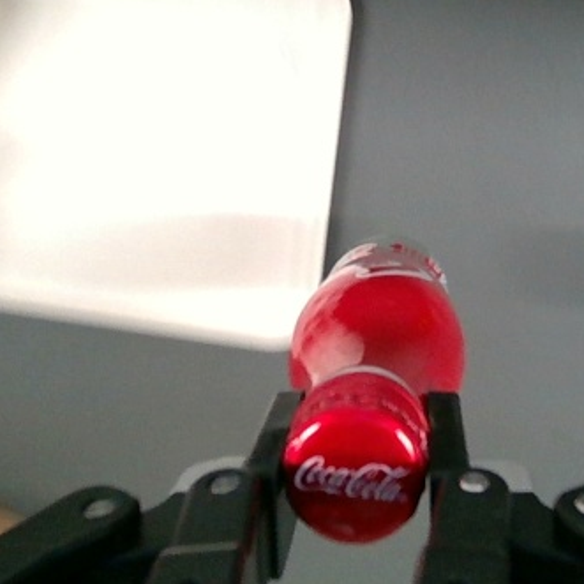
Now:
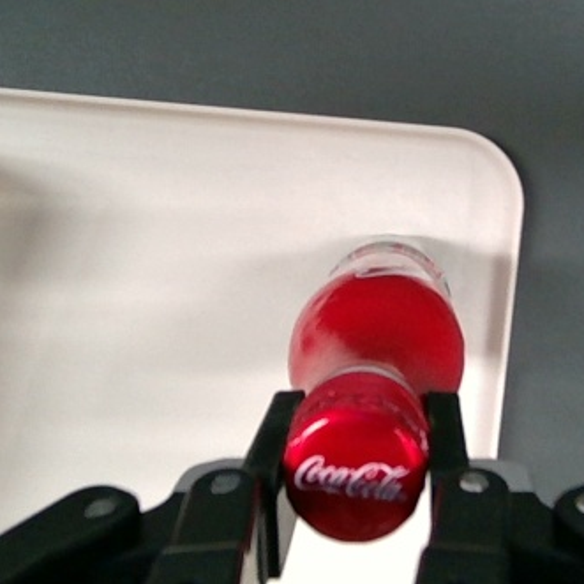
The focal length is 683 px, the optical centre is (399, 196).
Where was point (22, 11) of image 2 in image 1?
out of view
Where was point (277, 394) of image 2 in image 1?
on the gripper
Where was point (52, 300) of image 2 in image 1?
[20, 73]
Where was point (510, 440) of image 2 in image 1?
[346, 185]
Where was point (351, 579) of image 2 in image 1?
[235, 278]
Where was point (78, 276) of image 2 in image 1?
[38, 55]
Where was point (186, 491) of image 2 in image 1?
on the gripper
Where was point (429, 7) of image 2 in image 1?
out of view
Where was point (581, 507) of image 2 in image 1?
on the gripper
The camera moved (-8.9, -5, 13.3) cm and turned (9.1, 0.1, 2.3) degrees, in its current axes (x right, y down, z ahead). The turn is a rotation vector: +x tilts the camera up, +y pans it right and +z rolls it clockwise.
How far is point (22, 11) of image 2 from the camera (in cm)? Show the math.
Match in image 1: out of view, so can't triangulate
Estimated depth ≈ 31.8 cm
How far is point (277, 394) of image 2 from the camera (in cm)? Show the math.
Match in image 1: it moves with the camera, so can't triangulate
Estimated depth ≈ 14.8 cm
